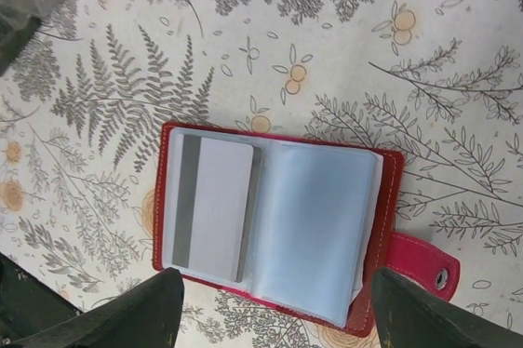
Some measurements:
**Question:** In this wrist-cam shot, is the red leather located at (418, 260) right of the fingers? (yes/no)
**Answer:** Yes.

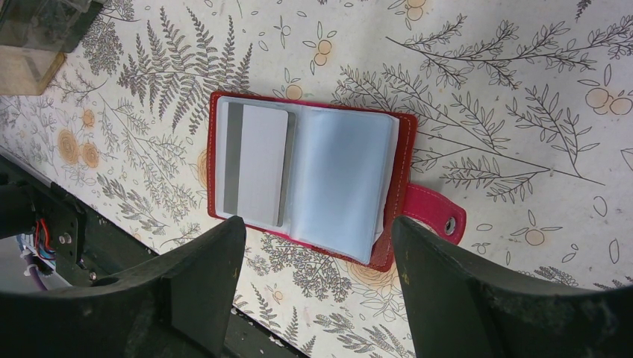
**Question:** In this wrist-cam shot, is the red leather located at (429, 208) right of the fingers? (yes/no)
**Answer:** Yes.

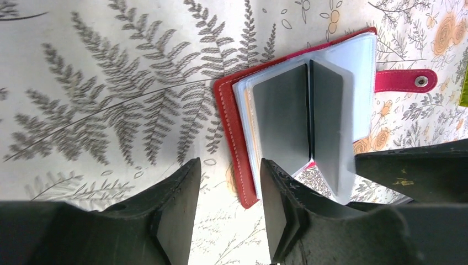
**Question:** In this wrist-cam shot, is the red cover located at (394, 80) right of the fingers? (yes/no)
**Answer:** Yes.

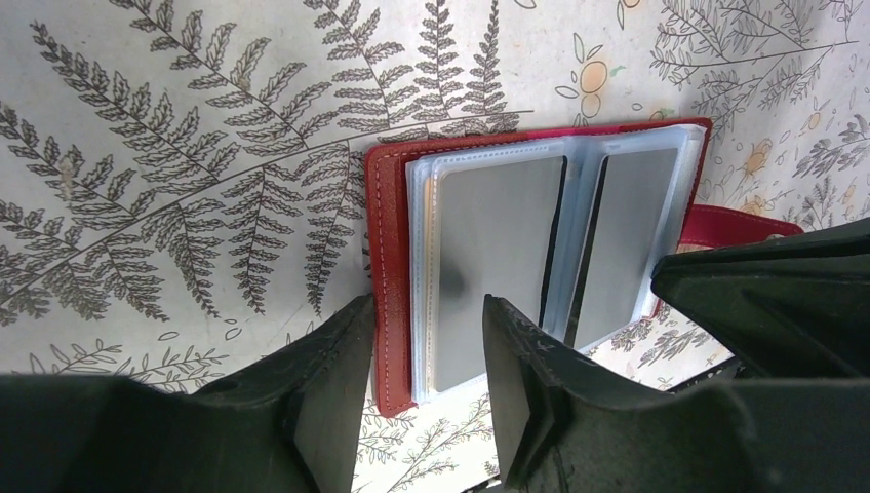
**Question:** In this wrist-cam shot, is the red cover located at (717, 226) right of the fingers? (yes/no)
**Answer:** Yes.

